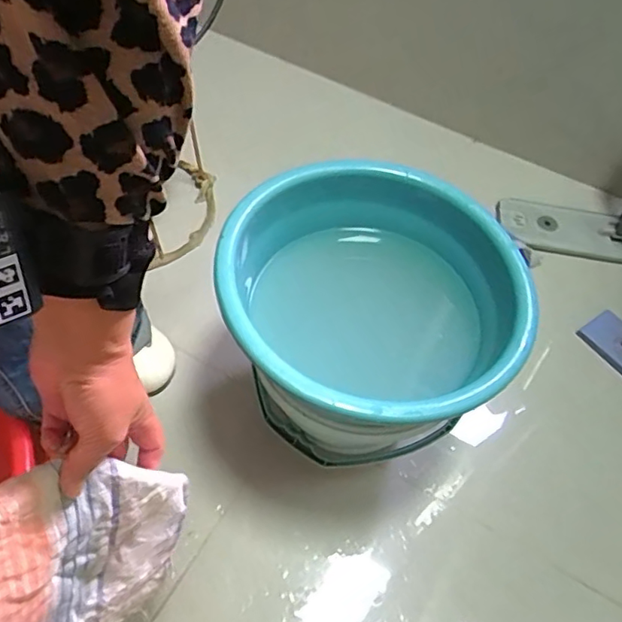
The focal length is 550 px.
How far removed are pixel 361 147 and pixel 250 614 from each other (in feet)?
3.674

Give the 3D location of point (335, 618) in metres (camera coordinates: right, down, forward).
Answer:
(0.030, 0.381, 0.683)

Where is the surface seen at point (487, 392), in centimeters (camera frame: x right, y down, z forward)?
(17.1, 7.9, 53.4)

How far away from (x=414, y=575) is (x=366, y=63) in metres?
0.930

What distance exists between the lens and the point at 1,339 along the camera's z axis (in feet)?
1.860

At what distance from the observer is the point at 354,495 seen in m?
0.775

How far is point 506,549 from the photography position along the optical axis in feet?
2.391

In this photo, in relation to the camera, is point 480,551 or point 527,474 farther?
point 527,474

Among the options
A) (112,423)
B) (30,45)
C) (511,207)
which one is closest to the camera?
(30,45)

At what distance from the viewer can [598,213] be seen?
1017 mm

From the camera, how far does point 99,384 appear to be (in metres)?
0.343

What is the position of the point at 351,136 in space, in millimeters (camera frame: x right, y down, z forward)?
(106, -456, 1440)

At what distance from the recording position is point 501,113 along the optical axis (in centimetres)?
88.3

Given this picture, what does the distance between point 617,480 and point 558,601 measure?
201 millimetres

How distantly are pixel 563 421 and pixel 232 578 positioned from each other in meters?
0.576

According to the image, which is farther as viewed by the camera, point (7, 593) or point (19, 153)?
point (7, 593)

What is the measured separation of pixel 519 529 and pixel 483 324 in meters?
0.301

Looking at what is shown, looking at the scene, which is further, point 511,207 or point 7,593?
point 511,207

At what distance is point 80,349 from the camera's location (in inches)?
13.13

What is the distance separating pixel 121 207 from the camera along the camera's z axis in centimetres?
27.7

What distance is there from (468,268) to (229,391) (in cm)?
40.9

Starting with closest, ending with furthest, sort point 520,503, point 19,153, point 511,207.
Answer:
point 19,153 < point 520,503 < point 511,207

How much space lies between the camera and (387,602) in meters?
0.698
